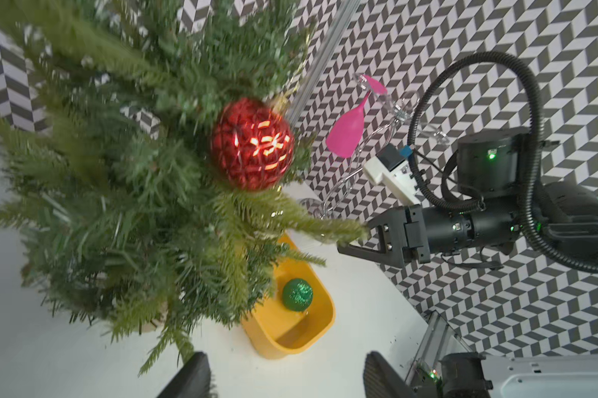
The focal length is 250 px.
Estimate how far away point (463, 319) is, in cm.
67.6
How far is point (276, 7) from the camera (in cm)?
16.4
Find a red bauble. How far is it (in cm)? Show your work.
Location: (252, 146)
Edges: (219, 121), (285, 171)
Size in the image = √((285 - 219)² + (171 - 121)²) = 83 px
True size ≈ 4.9 cm
Depth = focal length · true size / size in the image = 250 · 4.9 / 83 = 14.8 cm
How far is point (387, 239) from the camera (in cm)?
30.3
